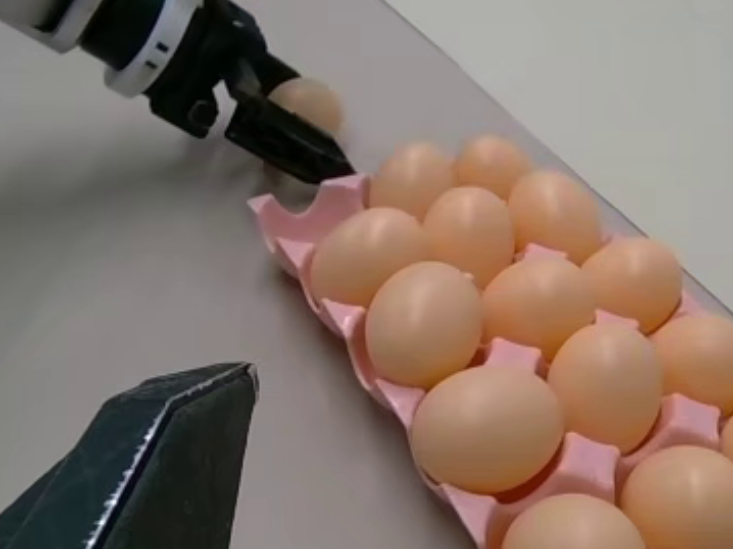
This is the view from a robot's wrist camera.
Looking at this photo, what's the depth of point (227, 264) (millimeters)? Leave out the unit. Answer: 367
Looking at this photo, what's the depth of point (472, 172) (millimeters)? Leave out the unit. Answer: 369
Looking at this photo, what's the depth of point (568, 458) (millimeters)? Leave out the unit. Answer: 240
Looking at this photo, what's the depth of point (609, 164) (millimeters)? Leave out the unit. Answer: 469
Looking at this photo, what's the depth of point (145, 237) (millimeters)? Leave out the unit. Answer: 378
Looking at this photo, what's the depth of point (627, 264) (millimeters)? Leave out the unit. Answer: 309
